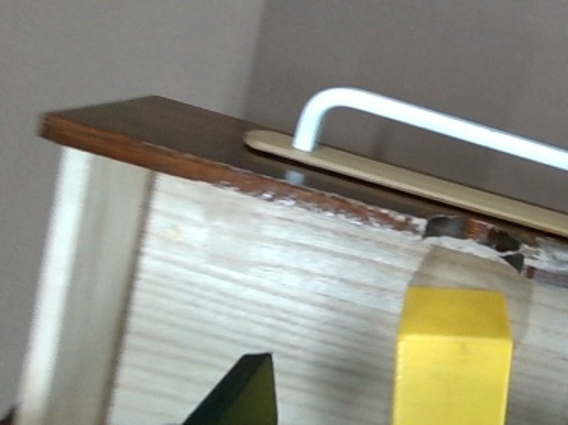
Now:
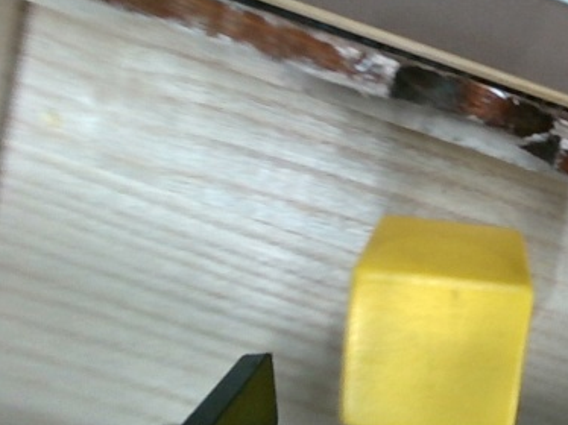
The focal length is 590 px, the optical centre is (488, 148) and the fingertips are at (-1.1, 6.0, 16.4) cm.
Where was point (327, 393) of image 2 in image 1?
[374, 410]
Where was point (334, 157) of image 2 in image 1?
[372, 248]
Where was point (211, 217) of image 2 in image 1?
[287, 293]
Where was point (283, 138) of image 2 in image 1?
[336, 238]
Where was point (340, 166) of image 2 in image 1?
[377, 254]
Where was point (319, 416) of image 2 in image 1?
out of view
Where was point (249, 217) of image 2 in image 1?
[314, 292]
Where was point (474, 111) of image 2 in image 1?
[471, 236]
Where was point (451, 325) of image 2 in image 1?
[461, 366]
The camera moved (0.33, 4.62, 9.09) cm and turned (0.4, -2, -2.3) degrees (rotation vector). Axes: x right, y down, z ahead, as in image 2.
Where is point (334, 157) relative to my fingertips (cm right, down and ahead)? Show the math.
In image 1: (372, 248)
Lens distortion: small
Corrected for the turn = (372, 248) rotated by (-0.4, 2, 2.3) degrees = (389, 247)
Parallax in y = 247 - 157 = 90 px
Pixels from centre = 247 - 148 = 99 px
Depth = (focal length × move down - pixels from centre × move ahead) / parallax = (590 × 4.62 - 99 × 9.09) / 90 = (2725.8 - 899.91) / 90 = 1825.89 / 90 = 20.3 cm
Right of the camera = (x - centre x) × depth / focal length = (334 - 488) × 20.3 / 590 = -5.3 cm
Down from the camera = (y - centre y) × depth / focal length = (157 - 148) × 20.3 / 590 = 0.3 cm
From the fingertips = (right, down, depth) - fingertips = (-5.3, 0.3, 20.3) - (-1.1, 6.0, 16.4) = (-4.2, -5.7, 3.9) cm
If I closed now, would that point be between the fingertips? no
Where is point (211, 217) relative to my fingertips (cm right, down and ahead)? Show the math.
In image 1: (287, 293)
Lens distortion: small
Corrected for the turn = (287, 293) rotated by (-0.4, 2, 2.3) degrees = (304, 288)
Parallax in x = 304 - 211 = 93 px
Pixels from centre = 304 - 488 = -184 px
Depth = (focal length × move right - pixels from centre × move ahead) / parallax = (590 × 0.33 - (-184) × 9.09) / 93 = (194.7 - (-1672.56)) / 93 = 1867.26 / 93 = 20.1 cm
Right of the camera = (x - centre x) × depth / focal length = (211 - 488) × 20.1 / 590 = -9.4 cm
Down from the camera = (y - centre y) × depth / focal length = (217 - 148) × 20.1 / 590 = 2.4 cm
From the fingertips = (right, down, depth) - fingertips = (-9.4, 2.4, 20.1) - (-1.1, 6.0, 16.4) = (-8.3, -3.6, 3.7) cm
If I closed now, would that point be between the fingertips? no
